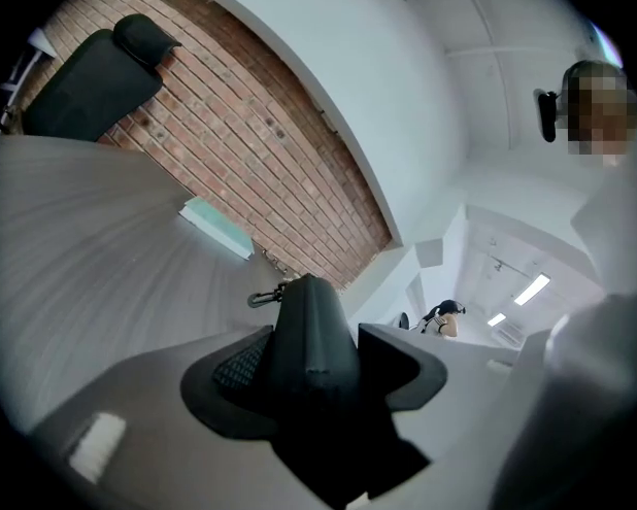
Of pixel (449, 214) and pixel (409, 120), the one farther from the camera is pixel (449, 214).
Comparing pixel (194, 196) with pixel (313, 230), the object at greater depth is pixel (313, 230).
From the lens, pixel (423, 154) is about 83 centimetres away.
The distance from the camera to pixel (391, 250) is 117 centimetres.
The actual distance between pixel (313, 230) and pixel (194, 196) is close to 59 centimetres.
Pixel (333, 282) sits 111 centimetres from the camera.
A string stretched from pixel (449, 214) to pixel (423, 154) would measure 52 centimetres.
